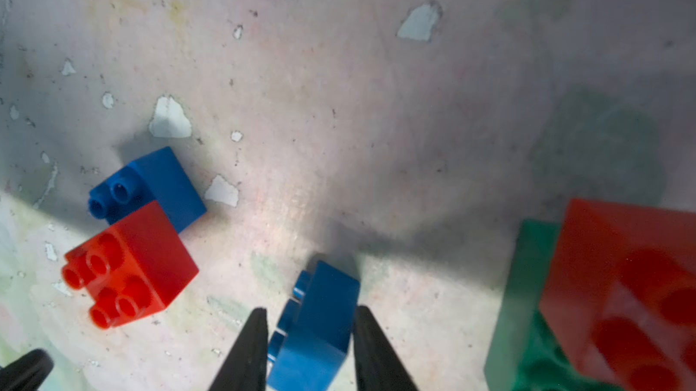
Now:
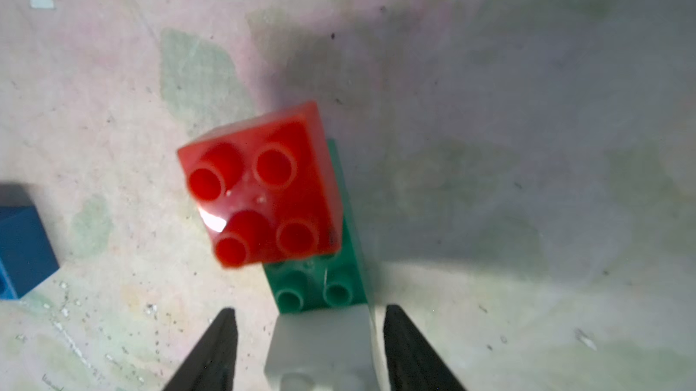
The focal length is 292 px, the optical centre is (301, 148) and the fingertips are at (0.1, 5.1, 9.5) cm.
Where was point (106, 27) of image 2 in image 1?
[490, 71]
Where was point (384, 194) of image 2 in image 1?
out of view
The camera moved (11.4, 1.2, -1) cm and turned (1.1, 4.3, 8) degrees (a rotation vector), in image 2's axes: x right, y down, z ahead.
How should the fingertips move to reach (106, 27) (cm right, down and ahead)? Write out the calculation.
Match in image 1: (490, 71)
Lens distortion: small
Corrected for the turn = (490, 71) rotated by (-1.1, -4.3, -8) degrees = (448, 57)
Parallax in x = 448 - 106 = 342 px
Pixels from centre = 448 - 301 = 147 px
Depth = (focal length * move right - pixels from centre * move ahead) / parallax = (292 * 11.4 - 147 * (-1)) / 342 = (3328.8 - (-147)) / 342 = 3475.8 / 342 = 10.2 cm
Right of the camera ~ -6.8 cm
Down from the camera ~ -4.0 cm
From the fingertips = (right, down, depth) - fingertips = (-6.8, -4.0, 10.2) - (0.1, 5.1, 9.5) = (-6.9, -9.1, 0.7) cm
Is that point where the fingertips would close? no
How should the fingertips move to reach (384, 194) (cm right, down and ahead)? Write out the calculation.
Match in image 1: out of view, so can't triangulate
Depth by eye ~ 10.3 cm
Right of the camera = (x - centre x) * depth / focal length = (384 - 301) * 10.3 / 292 = 2.9 cm
Down from the camera = (y - centre y) * depth / focal length = (194 - 148) * 10.3 / 292 = 1.6 cm
From the fingertips = (right, down, depth) - fingertips = (2.9, 1.6, 10.3) - (0.1, 5.1, 9.5) = (2.8, -3.5, 0.8) cm
Is that point where the fingertips would close? no
